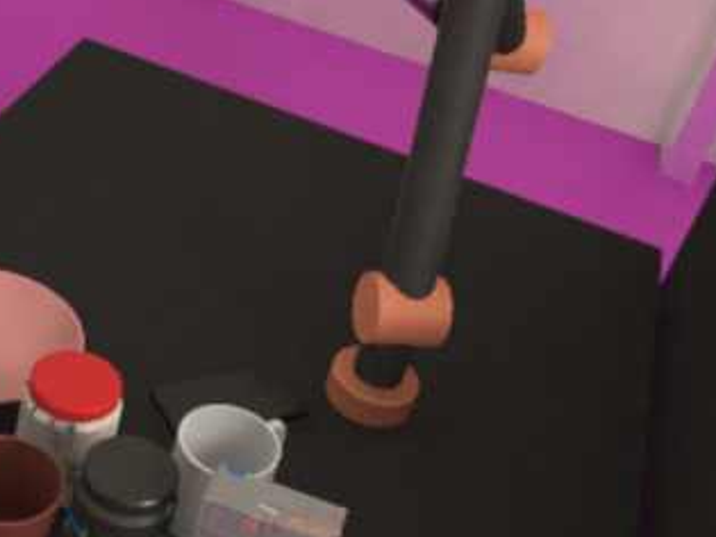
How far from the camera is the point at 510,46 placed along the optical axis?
1278 millimetres

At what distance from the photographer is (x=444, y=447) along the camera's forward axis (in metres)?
1.249

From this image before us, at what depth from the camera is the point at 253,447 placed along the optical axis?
109.4 centimetres

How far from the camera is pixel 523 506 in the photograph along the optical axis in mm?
1214

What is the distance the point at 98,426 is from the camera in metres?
1.008

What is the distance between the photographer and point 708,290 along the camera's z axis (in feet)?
4.696

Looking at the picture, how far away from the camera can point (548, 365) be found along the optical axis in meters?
1.403
